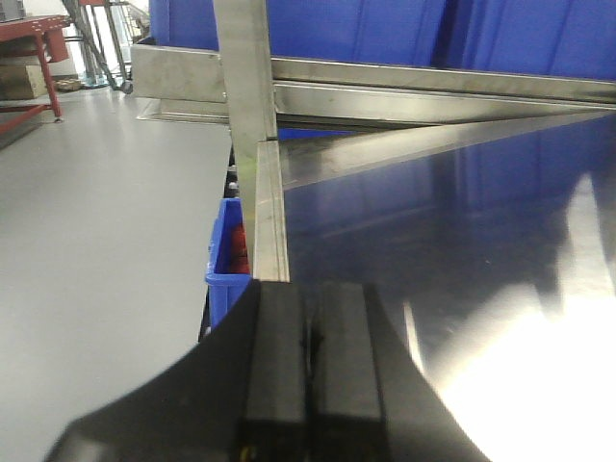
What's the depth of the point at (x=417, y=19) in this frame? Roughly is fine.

The depth is 29 inches.

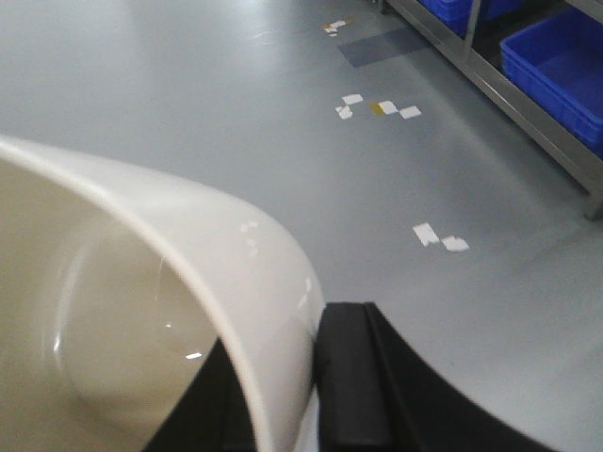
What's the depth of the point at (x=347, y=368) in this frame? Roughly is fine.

The depth is 4 inches.

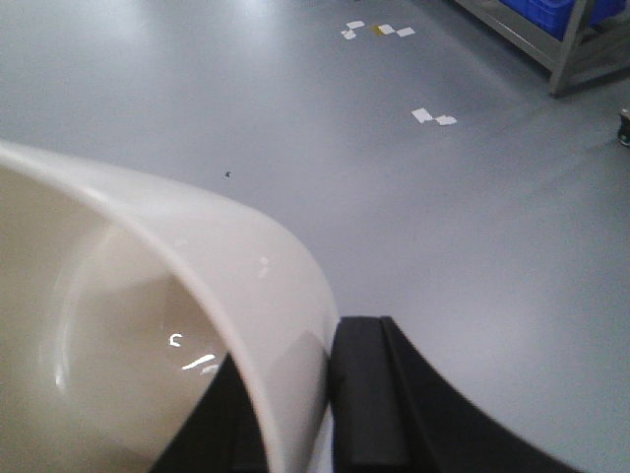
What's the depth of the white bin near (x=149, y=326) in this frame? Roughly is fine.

The depth is 7 inches.

